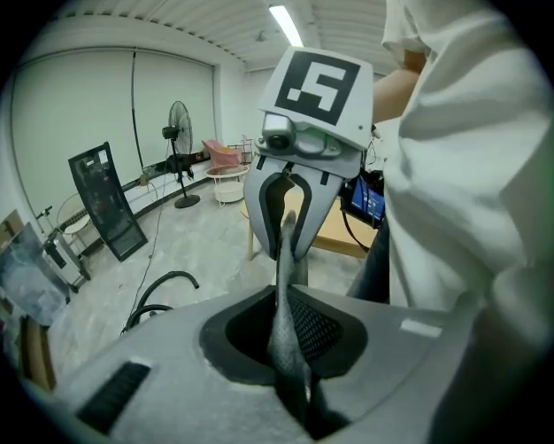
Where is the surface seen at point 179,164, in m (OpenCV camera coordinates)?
(-1.709, -0.997, 1.925)

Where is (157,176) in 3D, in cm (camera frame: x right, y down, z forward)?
(-208.0, -77.2, 179.5)

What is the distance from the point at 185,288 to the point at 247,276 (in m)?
0.474

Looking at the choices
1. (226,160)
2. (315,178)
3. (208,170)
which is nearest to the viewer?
(315,178)

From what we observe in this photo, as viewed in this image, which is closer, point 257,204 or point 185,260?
point 257,204

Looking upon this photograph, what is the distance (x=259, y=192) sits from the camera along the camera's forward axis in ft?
0.448

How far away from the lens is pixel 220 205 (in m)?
1.826

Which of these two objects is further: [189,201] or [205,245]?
[189,201]

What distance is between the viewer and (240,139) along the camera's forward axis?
319.3cm

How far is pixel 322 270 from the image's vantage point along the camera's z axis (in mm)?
996

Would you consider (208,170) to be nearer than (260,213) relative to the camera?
No

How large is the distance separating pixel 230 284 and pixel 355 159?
101.1cm

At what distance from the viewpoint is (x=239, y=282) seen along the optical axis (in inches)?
35.52

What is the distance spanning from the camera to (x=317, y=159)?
0.362 ft

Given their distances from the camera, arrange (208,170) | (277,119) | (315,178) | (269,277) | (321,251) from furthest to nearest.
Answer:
(208,170) → (321,251) → (269,277) → (315,178) → (277,119)

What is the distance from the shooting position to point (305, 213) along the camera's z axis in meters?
0.130

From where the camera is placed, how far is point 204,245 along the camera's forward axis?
3.878 feet

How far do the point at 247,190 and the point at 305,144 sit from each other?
74 millimetres

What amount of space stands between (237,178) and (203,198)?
848mm

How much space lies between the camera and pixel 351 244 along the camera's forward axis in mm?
626

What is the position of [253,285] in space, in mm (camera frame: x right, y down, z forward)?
(-166, 450, 886)

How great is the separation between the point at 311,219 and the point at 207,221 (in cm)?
162.1

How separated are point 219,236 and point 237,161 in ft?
5.877
